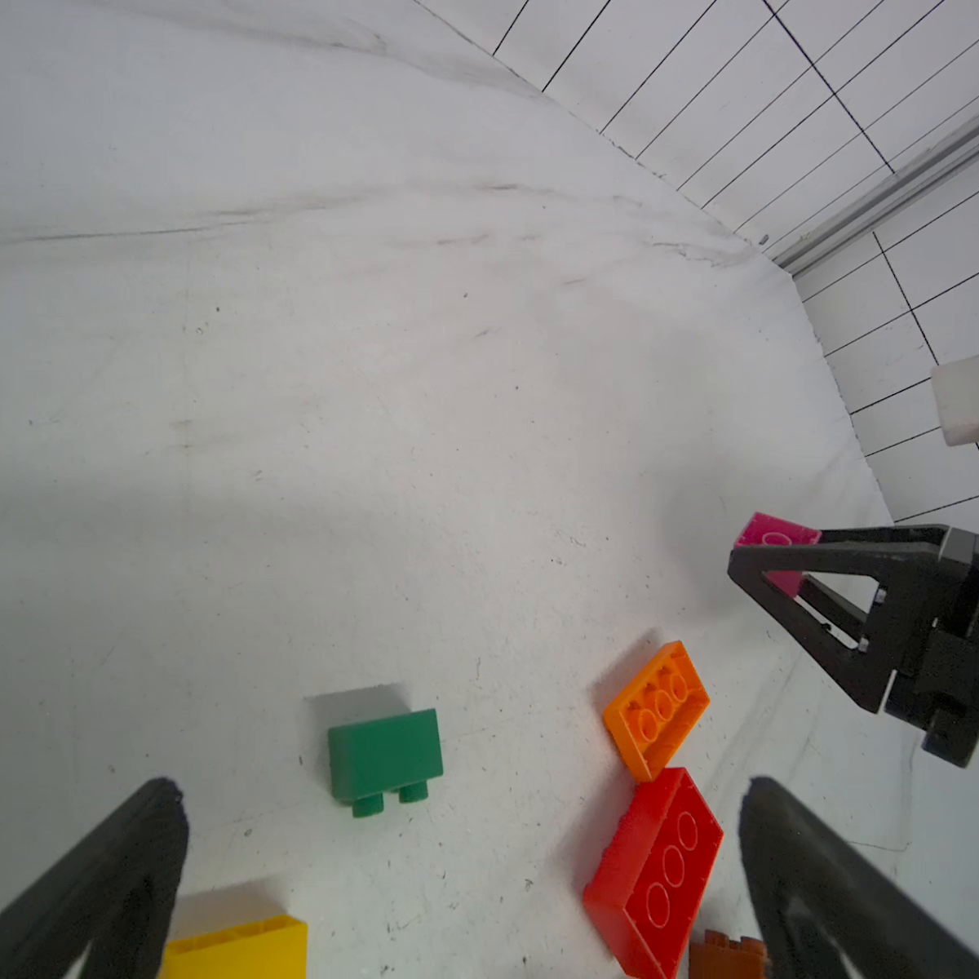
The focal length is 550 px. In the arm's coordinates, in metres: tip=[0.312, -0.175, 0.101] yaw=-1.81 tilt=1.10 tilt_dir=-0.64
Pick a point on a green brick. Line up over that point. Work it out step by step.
Green brick: at (383, 752)
Spot straight below the gripper: (274, 806)
Error right in the image: about 0.026 m
Error up in the image: about 0.012 m
Image right, in the arm's axes = (cos(yaw), sin(yaw)) = (cos(-1.81), sin(-1.81)) = (-0.237, -0.972)
Image up, in the arm's axes = (-sin(yaw), cos(yaw)) = (0.972, -0.237)
Move = error right * image right + error up * image up = 0.026 * (-0.237, -0.972) + 0.012 * (0.972, -0.237) = (0.006, -0.028) m
Target = tip + move = (0.312, -0.175) + (0.006, -0.028) = (0.318, -0.203) m
Length of the move = sqrt(0.006^2 + (-0.028)^2) = 0.029 m
Lined up before moving (within 0.02 m)? 0.029 >= 0.02, so no
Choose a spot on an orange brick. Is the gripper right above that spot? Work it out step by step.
Orange brick: at (655, 711)
Spot straight below the gripper: (274, 806)
Error right in the image: about 0.165 m
Error up in the image: about 0.035 m
Image right, in the arm's axes = (cos(yaw), sin(yaw)) = (cos(-1.81), sin(-1.81)) = (-0.237, -0.972)
Image up, in the arm's axes = (-sin(yaw), cos(yaw)) = (0.972, -0.237)
Move = error right * image right + error up * image up = 0.165 * (-0.237, -0.972) + 0.035 * (0.972, -0.237) = (-0.005, -0.169) m
Target = tip + move = (0.312, -0.175) + (-0.005, -0.169) = (0.307, -0.344) m
Length of the move = sqrt((-0.005)^2 + (-0.169)^2) = 0.169 m
Lined up (within 0.02 m)? 0.169 >= 0.02, so no
